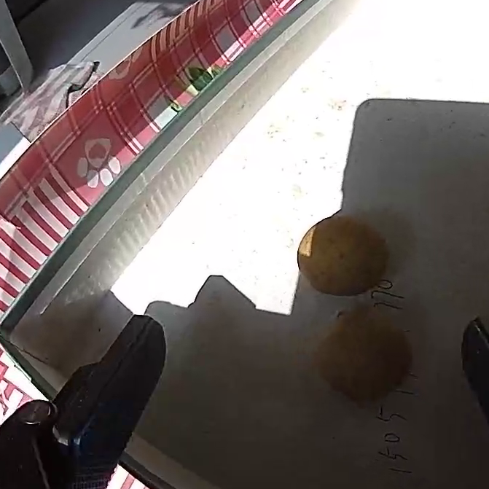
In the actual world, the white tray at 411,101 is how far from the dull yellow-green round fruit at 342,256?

10.1 cm

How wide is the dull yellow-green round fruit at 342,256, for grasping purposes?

2.5 cm

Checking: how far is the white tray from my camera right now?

20.0 cm

